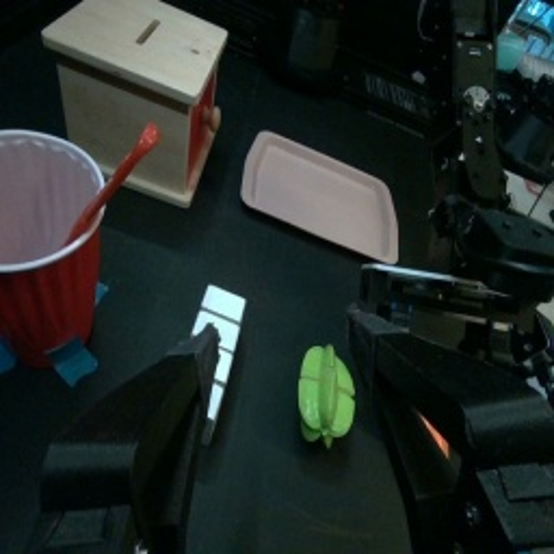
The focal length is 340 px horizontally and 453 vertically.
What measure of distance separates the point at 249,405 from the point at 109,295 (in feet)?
0.509

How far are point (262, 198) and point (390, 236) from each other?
0.184m

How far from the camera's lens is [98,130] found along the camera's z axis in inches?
14.75

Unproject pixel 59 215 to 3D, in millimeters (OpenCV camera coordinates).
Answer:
(-175, -39, 270)

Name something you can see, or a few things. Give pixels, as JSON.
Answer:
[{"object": "white block", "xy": [221, 338]}]

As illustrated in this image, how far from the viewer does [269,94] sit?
602mm

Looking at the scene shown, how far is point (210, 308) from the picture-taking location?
0.999ft

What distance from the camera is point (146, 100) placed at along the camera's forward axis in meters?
0.348

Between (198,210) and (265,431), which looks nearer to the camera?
(265,431)

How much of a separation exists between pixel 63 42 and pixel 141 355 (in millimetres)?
241

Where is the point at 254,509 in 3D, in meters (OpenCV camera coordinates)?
(-0.018, 0.133, 0.259)

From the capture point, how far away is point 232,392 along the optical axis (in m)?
0.303

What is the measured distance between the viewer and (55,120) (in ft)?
1.426

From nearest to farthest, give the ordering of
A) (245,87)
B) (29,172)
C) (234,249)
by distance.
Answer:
(29,172) → (234,249) → (245,87)

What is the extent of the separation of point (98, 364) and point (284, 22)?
558 millimetres

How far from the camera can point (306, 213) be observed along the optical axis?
46.2cm

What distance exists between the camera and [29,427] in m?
0.248
